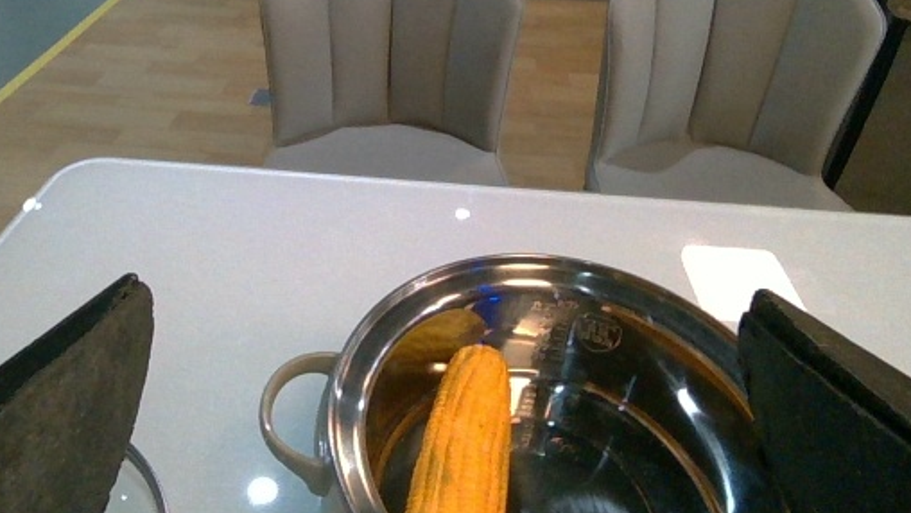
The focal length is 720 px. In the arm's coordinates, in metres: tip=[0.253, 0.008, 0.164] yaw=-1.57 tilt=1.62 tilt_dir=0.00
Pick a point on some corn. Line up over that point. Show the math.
Corn: at (459, 467)
Where the gripper would land: below the picture
Offset right in the picture ≈ 0.040 m
Offset up in the picture ≈ 0.164 m
Picture right, in the arm's axes = (cos(yaw), sin(yaw)) = (cos(-1.57), sin(-1.57)) = (0.001, -1.000)
Picture up, in the arm's axes = (-sin(yaw), cos(yaw)) = (1.000, 0.001)
Move = offset right × picture right + offset up × picture up = 0.040 × (0.001, -1.000) + 0.164 × (1.000, 0.001) = (0.164, -0.040) m
New position = tip + move = (0.253, 0.008) + (0.164, -0.040) = (0.417, -0.032) m
Distance to move = √(0.164² + (-0.040)²) = 0.169 m
Lined up before moving (within 0.02 m)? 0.169 ≥ 0.02, so no
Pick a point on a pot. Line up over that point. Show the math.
Pot: at (343, 397)
Where the gripper would land: below the picture
Offset right in the picture ≈ -0.019 m
Offset up in the picture ≈ 0.190 m
Picture right, in the arm's axes = (cos(yaw), sin(yaw)) = (cos(-1.57), sin(-1.57)) = (0.001, -1.000)
Picture up, in the arm's axes = (-sin(yaw), cos(yaw)) = (1.000, 0.001)
Move = offset right × picture right + offset up × picture up = -0.019 × (0.001, -1.000) + 0.190 × (1.000, 0.001) = (0.190, 0.019) m
New position = tip + move = (0.253, 0.008) + (0.190, 0.019) = (0.443, 0.027) m
Distance to move = √(0.190² + 0.019²) = 0.191 m
Lined up before moving (within 0.02 m)? 0.191 ≥ 0.02, so no
